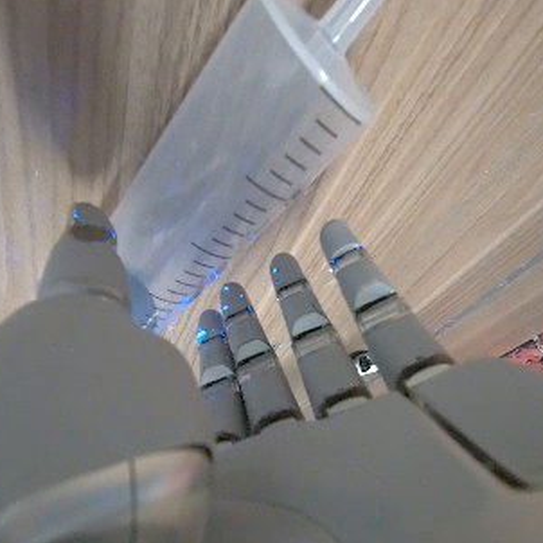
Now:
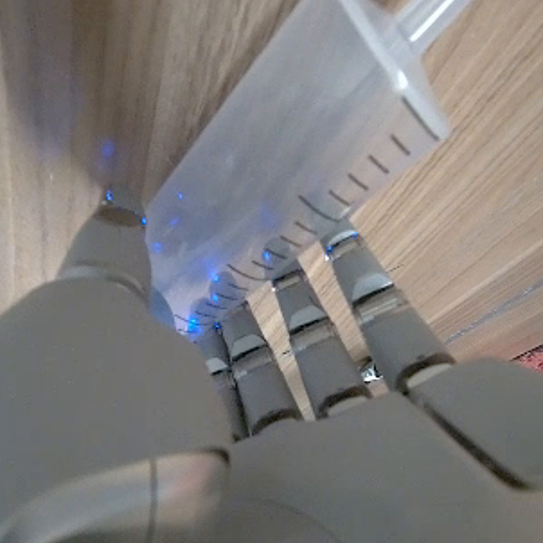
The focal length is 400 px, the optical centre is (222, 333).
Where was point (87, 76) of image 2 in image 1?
[63, 81]
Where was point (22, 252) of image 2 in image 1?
[12, 244]
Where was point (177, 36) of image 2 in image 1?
[139, 45]
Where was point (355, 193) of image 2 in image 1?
[293, 172]
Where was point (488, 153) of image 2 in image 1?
[438, 146]
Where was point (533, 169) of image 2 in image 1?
[484, 161]
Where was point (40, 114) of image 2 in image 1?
[24, 115]
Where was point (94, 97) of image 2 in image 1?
[70, 100]
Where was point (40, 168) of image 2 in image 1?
[26, 164]
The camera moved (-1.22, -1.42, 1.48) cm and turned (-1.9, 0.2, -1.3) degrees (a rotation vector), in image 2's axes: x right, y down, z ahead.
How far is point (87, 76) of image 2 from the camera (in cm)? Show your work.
Match in image 1: (63, 81)
Lens distortion: small, but non-square pixels can throw off triangulation
Estimated depth ≈ 11.1 cm
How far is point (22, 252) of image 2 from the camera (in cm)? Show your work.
Match in image 1: (12, 244)
Lens distortion: small, but non-square pixels can throw off triangulation
Estimated depth ≈ 16.3 cm
